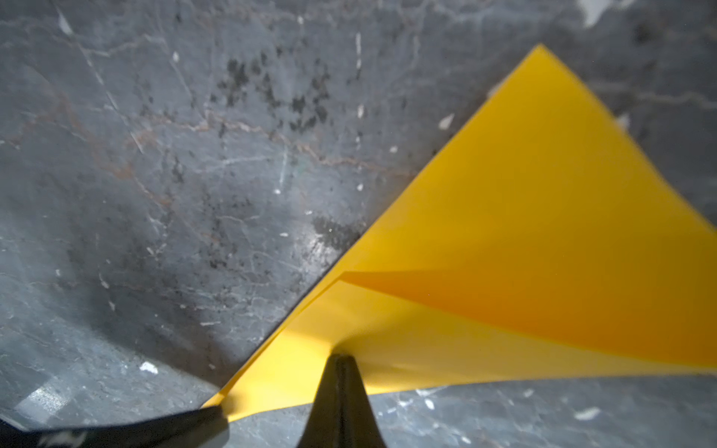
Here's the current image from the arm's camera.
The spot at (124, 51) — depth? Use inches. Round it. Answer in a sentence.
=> The spot at (124, 51) appears at a camera distance of 3in.
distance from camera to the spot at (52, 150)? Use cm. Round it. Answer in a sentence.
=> From the viewpoint of this photo, the spot at (52, 150) is 9cm away.
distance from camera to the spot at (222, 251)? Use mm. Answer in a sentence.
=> The spot at (222, 251) lies at roughly 89mm from the camera.
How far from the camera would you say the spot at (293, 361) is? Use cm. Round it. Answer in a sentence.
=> Looking through the camera, the spot at (293, 361) is about 10cm away.
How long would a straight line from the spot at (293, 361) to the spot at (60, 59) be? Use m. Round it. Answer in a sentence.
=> As the crow flies, the spot at (293, 361) to the spot at (60, 59) is 0.12m.
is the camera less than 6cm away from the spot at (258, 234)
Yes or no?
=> no
